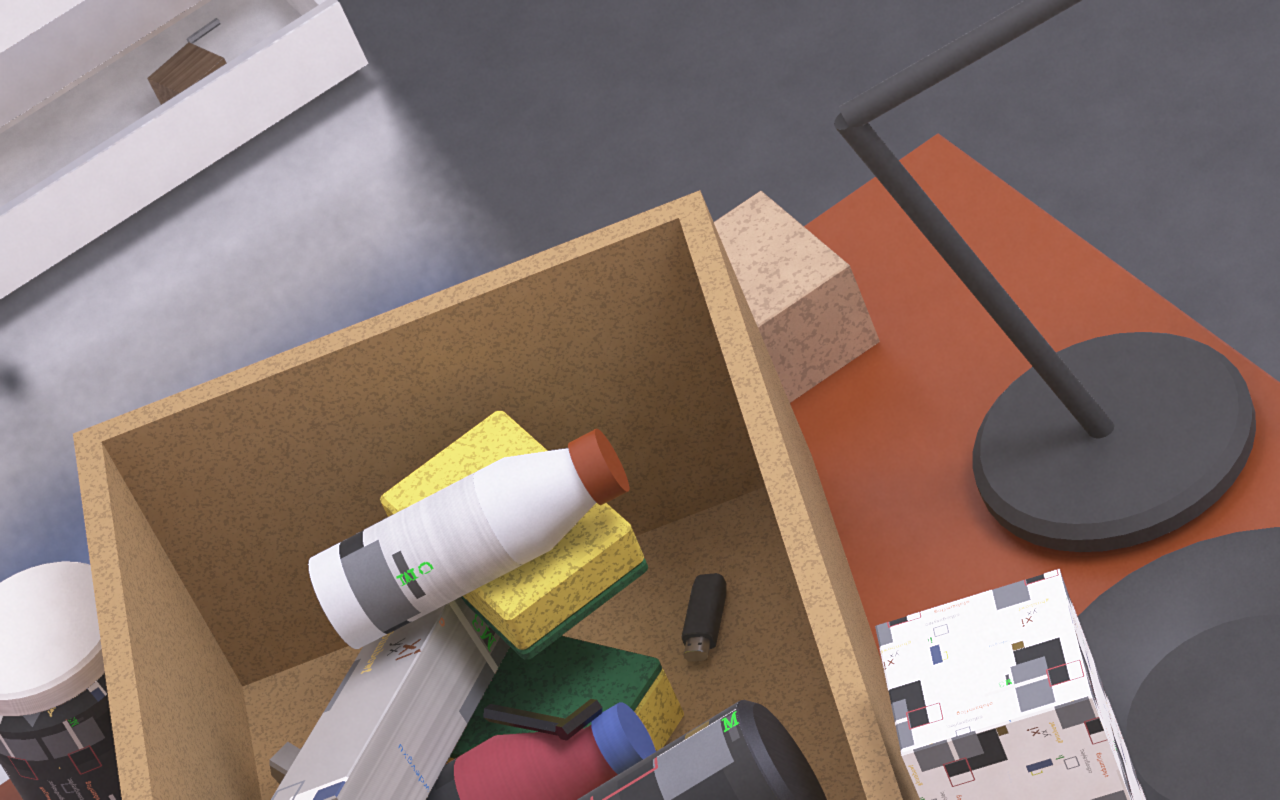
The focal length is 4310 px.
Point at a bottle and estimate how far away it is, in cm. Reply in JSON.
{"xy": [462, 537], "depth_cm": 182.0}
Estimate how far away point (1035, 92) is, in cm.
331.3
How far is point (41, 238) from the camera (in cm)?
352.1
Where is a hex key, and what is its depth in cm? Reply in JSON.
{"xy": [545, 721], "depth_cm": 180.5}
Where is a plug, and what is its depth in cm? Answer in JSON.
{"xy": [703, 616], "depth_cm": 193.7}
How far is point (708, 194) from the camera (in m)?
3.353
